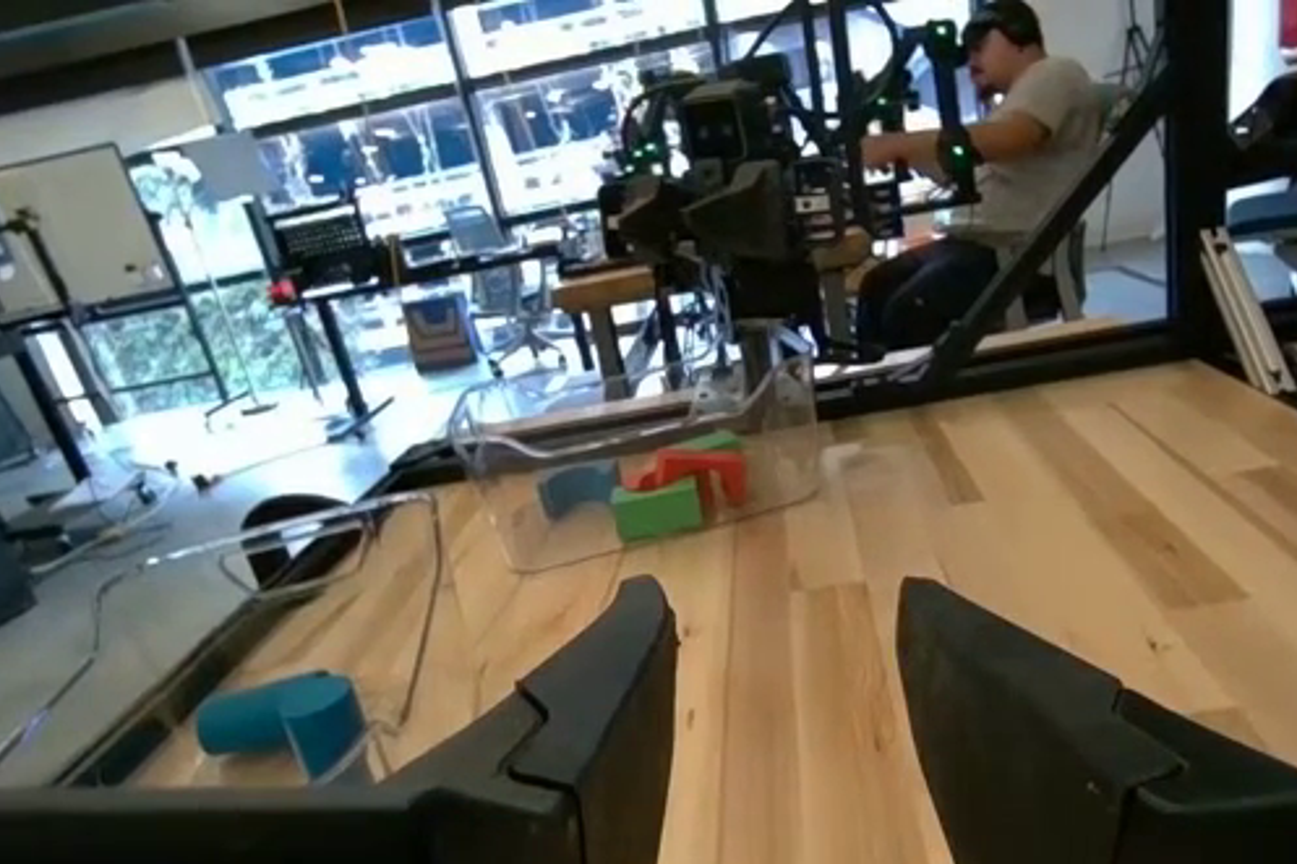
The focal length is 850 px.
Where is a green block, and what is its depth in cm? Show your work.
Position in the image: (656, 512)
Edges: (616, 516), (701, 504)
Span in the image = √((701 - 616)² + (516 - 504)²) = 86 px
Actual span ≈ 5.3 cm
Distance from the camera = focal length × actual span / span in the image = 850 × 5.3 / 86 = 52.4 cm
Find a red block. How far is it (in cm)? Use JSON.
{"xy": [703, 465], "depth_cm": 51.2}
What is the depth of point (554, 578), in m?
0.496
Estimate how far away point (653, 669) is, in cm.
8.2
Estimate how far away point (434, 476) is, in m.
0.707
